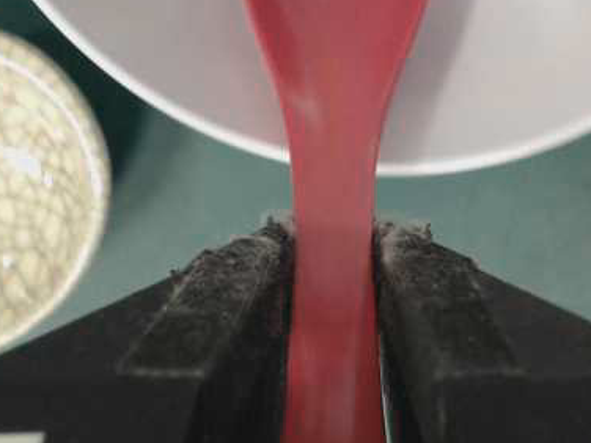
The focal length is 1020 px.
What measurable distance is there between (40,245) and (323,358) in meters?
0.133

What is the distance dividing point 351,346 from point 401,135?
2.10 inches

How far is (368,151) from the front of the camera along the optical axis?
16.5 centimetres

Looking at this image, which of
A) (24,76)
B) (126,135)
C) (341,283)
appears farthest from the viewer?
(126,135)

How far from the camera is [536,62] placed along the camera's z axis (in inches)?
7.58

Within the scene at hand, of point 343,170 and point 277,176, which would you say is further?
point 277,176

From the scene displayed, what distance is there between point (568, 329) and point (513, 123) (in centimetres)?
9.1

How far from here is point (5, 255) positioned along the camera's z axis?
272 millimetres

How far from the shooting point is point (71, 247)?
0.858 feet

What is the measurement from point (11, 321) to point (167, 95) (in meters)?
0.109

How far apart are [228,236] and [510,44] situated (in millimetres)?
107

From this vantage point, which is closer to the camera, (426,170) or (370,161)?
(370,161)

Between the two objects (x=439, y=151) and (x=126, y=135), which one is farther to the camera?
(x=126, y=135)

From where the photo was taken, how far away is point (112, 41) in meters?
0.186

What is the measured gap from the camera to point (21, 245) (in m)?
0.271

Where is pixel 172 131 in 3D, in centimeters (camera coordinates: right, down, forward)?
(-3.2, -2.3, 26.5)

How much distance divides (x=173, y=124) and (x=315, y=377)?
0.405 feet

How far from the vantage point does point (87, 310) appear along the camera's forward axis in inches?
11.56

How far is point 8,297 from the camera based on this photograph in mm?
270

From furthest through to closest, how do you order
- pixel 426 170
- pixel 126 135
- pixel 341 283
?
pixel 126 135 → pixel 426 170 → pixel 341 283

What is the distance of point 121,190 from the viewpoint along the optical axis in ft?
0.902

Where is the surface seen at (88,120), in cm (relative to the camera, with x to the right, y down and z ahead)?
(-4.7, -2.3, 23.4)

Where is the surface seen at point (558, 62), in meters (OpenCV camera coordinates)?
(0.050, -0.030, 0.190)
